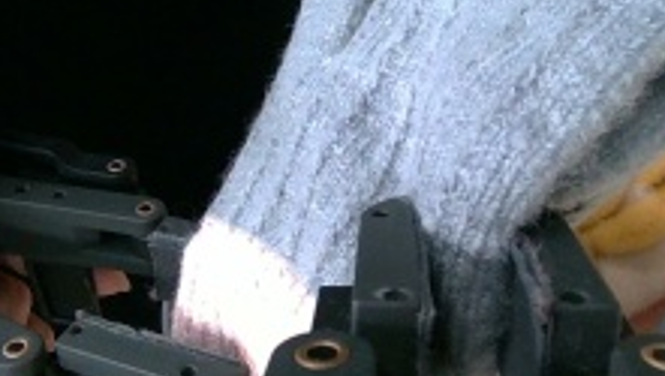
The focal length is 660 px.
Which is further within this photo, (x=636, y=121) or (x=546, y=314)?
(x=636, y=121)

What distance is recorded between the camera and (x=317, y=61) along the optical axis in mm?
149

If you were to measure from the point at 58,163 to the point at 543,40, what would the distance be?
14.6 centimetres

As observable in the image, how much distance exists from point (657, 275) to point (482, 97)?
0.156 meters

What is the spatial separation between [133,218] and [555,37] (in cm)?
12.0

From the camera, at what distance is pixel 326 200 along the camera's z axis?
0.127 meters

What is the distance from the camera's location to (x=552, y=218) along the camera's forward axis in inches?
3.70

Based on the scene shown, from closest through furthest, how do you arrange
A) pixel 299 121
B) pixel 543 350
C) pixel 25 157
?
pixel 543 350 → pixel 299 121 → pixel 25 157

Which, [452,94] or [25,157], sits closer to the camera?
[452,94]

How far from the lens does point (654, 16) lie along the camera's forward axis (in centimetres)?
8.5

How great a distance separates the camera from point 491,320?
0.093 meters

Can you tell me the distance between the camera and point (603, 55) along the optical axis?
8.8cm

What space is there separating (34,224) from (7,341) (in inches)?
1.93

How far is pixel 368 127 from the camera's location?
0.418 ft

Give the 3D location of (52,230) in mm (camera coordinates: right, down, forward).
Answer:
(-74, 11, 180)

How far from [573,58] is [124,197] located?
5.13 inches

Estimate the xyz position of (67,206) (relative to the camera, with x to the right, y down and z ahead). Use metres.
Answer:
(-0.068, 0.005, 0.175)

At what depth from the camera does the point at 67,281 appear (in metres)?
0.192

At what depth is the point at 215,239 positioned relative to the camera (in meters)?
0.156

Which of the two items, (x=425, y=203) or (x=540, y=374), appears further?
(x=425, y=203)

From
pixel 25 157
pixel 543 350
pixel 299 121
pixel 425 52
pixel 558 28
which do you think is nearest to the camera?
pixel 543 350

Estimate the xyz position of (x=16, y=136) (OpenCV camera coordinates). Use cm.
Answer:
(-9.0, -1.5, 19.6)
